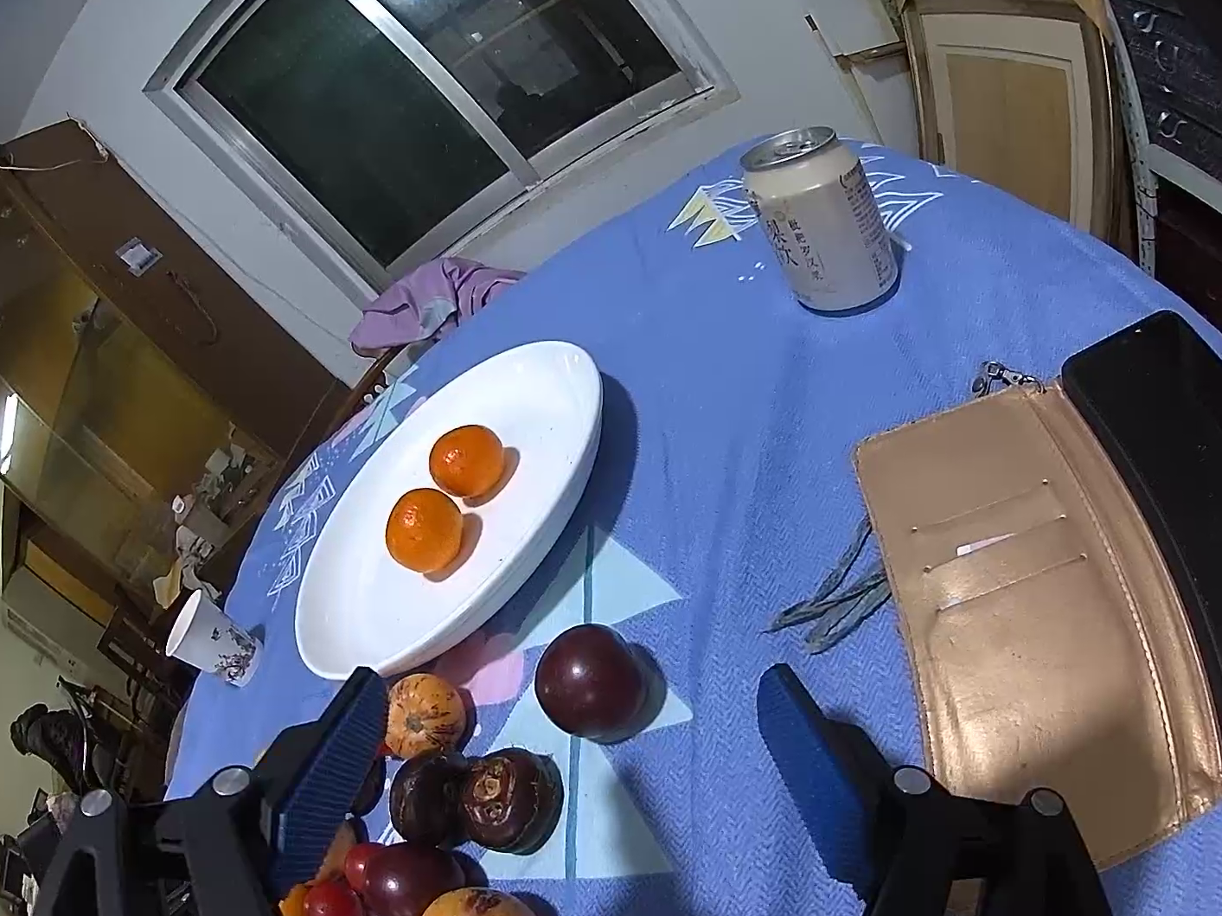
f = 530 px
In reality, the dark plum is 1.4 inches wide.
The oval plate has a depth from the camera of 12.7 inches.
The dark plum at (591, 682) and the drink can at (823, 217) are 8.9 inches apart.
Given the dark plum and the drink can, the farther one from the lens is the drink can.
